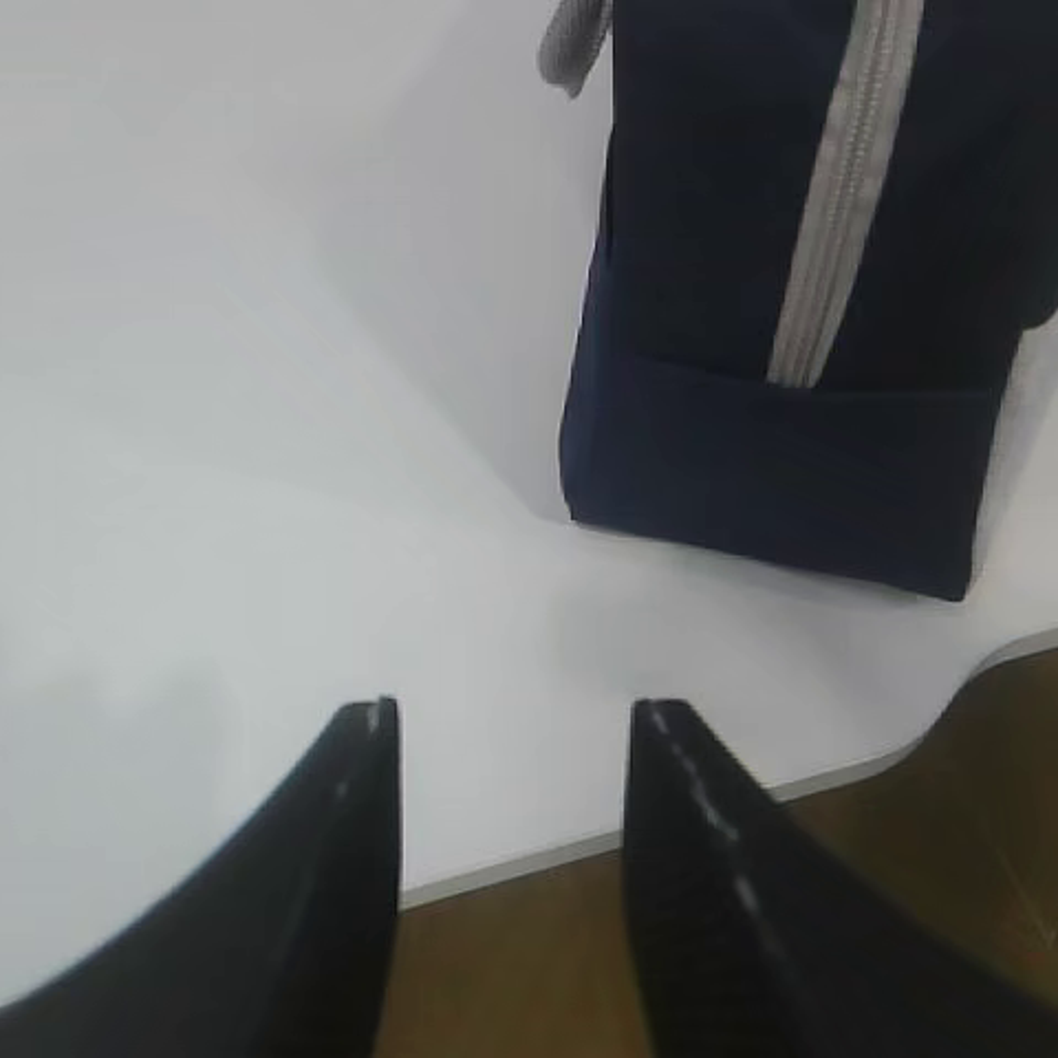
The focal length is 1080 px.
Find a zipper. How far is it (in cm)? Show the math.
Pixel: (873, 82)
Edge pixels: (812, 183), (878, 199)
Apparent size = sqrt((878 - 812)^2 + (199 - 183)^2) = 68 px
True size ≈ 1.5 cm
Depth = focal length * true size / apparent size = 1080 * 1.5 / 68 = 23.8 cm
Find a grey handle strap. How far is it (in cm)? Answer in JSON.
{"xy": [569, 56], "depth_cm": 34.2}
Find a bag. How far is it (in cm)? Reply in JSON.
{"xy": [849, 188], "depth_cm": 24.9}
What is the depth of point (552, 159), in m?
0.514
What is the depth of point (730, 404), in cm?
30.9
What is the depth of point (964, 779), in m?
1.038
